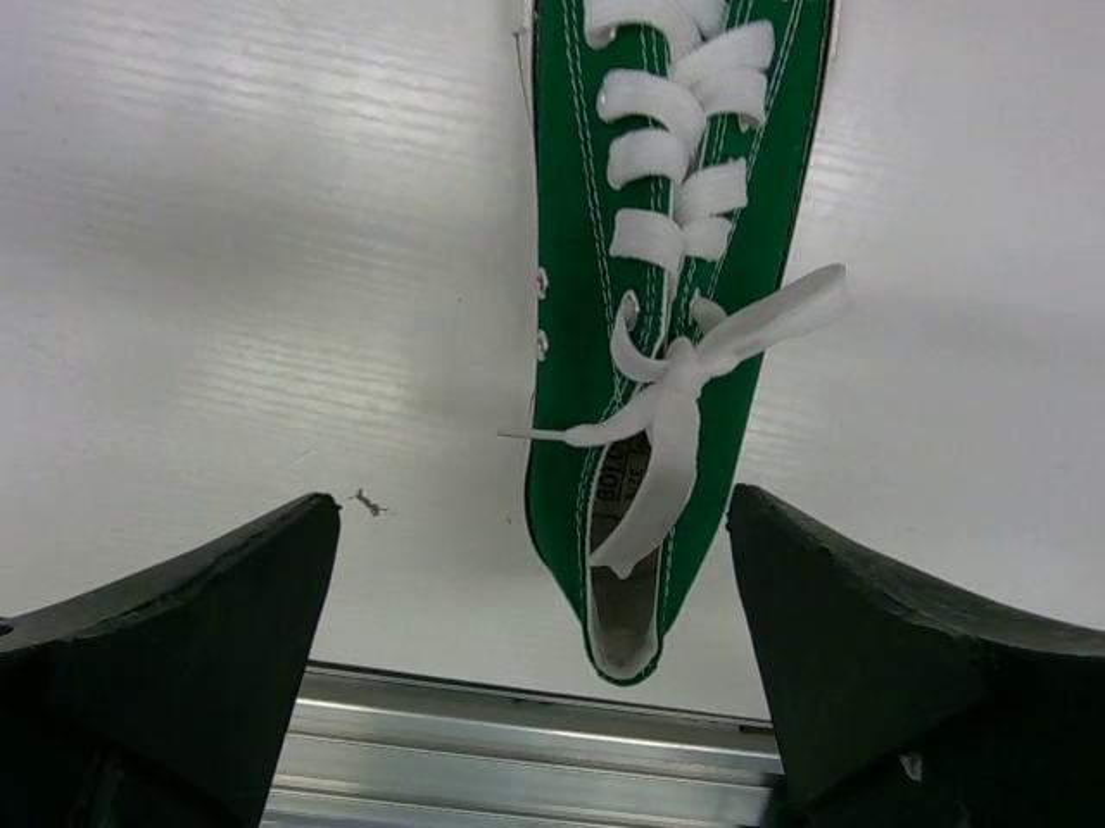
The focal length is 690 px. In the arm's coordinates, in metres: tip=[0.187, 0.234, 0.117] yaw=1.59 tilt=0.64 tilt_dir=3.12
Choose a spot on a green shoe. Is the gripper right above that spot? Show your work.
Green shoe: at (677, 104)
Going straight down, the gripper lands at: (534, 412)
Offset right in the picture ≈ 0.037 m
Offset up in the picture ≈ 0.089 m
Picture right, in the arm's axes = (cos(yaw), sin(yaw)) = (cos(1.59), sin(1.59)) = (-0.019, 1.000)
Picture up, in the arm's axes = (-sin(yaw), cos(yaw)) = (-1.000, -0.019)
Move = offset right * picture right + offset up * picture up = 0.037 * (-0.019, 1.000) + 0.089 * (-1.000, -0.019) = (-0.090, 0.035) m
New position = tip + move = (0.187, 0.234) + (-0.090, 0.035) = (0.097, 0.269) m
Distance to move = sqrt((-0.090)^2 + 0.035^2) = 0.097 m
Lined up (within 0.02 m)? 0.097 >= 0.02, so no
